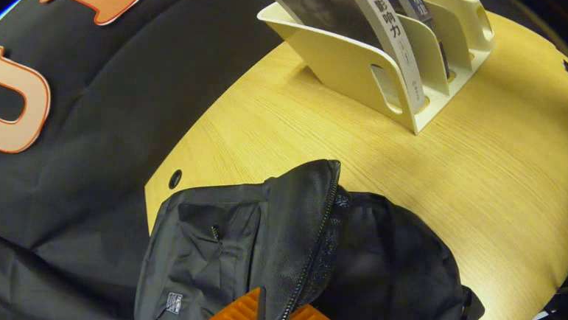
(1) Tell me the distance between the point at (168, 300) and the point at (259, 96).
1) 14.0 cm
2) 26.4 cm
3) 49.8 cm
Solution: 3
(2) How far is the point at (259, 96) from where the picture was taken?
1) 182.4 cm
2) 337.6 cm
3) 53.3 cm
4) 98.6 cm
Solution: 3
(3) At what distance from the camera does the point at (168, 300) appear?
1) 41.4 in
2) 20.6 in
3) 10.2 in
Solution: 3
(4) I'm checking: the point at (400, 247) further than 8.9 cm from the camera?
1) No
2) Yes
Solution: 2
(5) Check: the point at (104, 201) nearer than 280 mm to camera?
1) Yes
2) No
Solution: 2
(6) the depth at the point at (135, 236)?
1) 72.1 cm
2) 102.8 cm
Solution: 1
